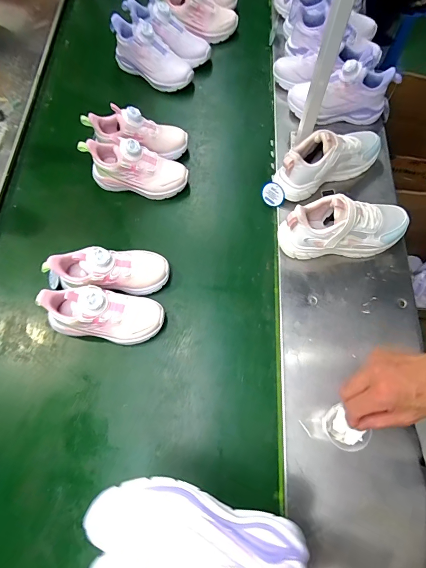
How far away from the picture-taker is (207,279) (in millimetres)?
646

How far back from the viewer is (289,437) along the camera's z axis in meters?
0.504

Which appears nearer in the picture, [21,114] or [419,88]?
[21,114]

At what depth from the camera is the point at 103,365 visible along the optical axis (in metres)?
0.576

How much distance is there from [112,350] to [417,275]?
1.075 metres

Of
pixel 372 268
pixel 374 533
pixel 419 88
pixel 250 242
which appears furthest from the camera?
pixel 419 88

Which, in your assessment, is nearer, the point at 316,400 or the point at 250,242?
the point at 316,400

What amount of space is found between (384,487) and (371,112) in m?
0.703

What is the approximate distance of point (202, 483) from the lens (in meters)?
0.509

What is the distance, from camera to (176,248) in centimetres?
66.7

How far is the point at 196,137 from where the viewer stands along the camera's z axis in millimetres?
778

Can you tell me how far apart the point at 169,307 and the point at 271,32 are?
799 millimetres

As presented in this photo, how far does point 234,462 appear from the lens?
518mm

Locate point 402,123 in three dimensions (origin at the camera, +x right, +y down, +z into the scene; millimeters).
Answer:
(750, -634, 1321)

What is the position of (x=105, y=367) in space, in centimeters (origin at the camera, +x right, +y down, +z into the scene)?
(-18.6, 14.5, 57.5)

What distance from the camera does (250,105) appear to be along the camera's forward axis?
813mm

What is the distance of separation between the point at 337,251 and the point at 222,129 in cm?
40.1

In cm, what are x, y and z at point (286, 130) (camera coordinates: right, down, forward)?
(16.8, -34.7, 76.3)

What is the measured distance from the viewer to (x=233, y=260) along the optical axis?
661 millimetres

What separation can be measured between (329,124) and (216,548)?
31.07 inches

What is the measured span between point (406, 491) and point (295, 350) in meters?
0.254

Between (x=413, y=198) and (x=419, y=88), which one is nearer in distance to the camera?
(x=413, y=198)

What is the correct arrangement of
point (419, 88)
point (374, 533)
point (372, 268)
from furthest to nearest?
1. point (419, 88)
2. point (372, 268)
3. point (374, 533)
